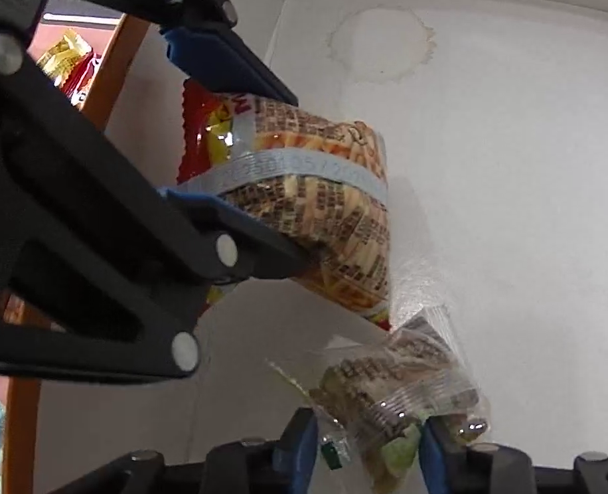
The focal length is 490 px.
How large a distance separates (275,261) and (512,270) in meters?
0.117

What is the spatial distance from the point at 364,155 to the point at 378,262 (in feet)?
0.116

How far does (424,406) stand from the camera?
132 mm

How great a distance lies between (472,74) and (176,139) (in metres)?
0.151

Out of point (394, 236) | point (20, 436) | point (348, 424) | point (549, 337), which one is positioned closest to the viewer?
point (20, 436)

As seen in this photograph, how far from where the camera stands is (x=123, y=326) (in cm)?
8.8

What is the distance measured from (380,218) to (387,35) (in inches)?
5.66

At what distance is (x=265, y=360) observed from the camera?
212mm

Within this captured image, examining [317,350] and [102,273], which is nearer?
[102,273]

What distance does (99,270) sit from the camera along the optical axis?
0.083m

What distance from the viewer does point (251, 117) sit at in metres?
0.145

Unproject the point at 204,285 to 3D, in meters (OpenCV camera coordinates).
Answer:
(-0.022, 0.008, 0.108)

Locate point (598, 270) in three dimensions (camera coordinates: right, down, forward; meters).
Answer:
(0.130, 0.008, 0.194)

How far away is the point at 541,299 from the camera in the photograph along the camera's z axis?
196 millimetres

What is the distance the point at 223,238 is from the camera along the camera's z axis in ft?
0.373

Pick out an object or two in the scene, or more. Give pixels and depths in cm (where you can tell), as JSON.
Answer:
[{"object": "bag", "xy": [402, 397], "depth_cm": 13.3}, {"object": "noodle packet", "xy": [308, 204], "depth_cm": 14.3}, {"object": "faint ring stain", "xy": [382, 44]}]

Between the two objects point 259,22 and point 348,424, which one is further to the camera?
point 259,22

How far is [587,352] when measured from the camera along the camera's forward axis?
0.185 metres
